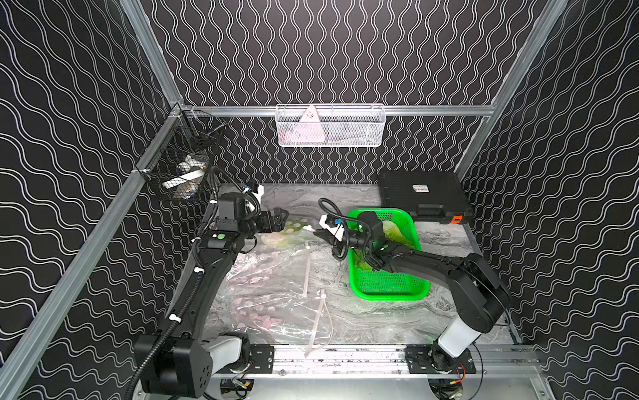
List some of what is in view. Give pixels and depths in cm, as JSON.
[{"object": "aluminium base rail", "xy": [391, 358], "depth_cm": 76.9}, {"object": "black tool case", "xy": [439, 197], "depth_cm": 109.0}]
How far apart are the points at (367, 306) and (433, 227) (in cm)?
46.4
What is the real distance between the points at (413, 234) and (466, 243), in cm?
26.0
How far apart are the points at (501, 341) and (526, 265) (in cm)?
25.5
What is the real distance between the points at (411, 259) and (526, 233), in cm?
48.9
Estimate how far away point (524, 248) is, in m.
0.807
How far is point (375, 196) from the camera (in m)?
1.194
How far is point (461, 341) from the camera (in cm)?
57.8
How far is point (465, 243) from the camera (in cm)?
102.2
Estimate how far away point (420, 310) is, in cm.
85.4
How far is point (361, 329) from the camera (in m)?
0.818
